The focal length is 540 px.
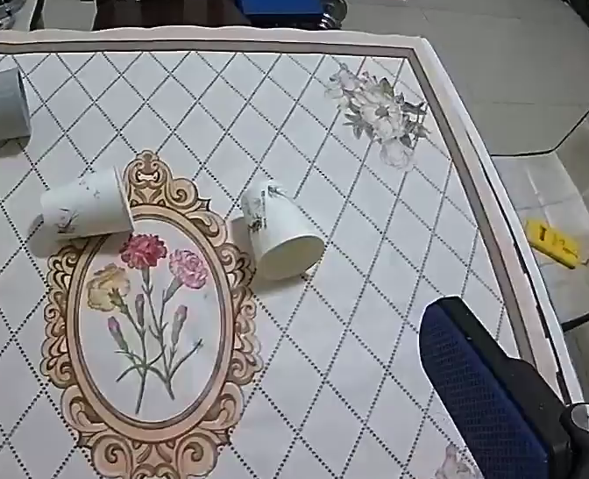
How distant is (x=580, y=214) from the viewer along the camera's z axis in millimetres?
1135

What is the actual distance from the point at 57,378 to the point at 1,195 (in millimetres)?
233

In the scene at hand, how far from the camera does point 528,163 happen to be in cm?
119.0

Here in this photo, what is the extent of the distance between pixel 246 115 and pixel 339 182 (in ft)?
0.499

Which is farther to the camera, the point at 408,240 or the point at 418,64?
the point at 418,64

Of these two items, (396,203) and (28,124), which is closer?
(28,124)

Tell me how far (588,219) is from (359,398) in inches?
34.71

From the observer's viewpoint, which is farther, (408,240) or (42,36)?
(42,36)

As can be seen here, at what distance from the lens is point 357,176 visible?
2.230 ft

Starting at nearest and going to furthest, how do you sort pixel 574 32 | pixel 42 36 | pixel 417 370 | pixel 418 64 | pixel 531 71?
1. pixel 417 370
2. pixel 42 36
3. pixel 418 64
4. pixel 531 71
5. pixel 574 32

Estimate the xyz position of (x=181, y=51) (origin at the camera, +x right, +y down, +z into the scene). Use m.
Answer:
(-0.160, -0.271, 0.736)

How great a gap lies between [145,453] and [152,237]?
23.6cm

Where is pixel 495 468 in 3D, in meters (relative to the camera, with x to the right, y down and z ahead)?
(0.038, 0.042, 0.088)

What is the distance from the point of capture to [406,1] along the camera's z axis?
2.226 meters

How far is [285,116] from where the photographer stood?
2.328ft

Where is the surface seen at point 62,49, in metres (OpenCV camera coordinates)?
(-0.332, -0.271, 0.695)

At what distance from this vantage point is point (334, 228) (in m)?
0.633

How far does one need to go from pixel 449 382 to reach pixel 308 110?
2.130 ft

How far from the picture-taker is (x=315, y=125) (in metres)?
0.711

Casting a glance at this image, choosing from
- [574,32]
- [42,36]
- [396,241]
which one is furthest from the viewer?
[574,32]

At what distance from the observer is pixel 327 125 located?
71.6cm

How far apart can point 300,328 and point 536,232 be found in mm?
736

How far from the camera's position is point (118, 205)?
0.520 m
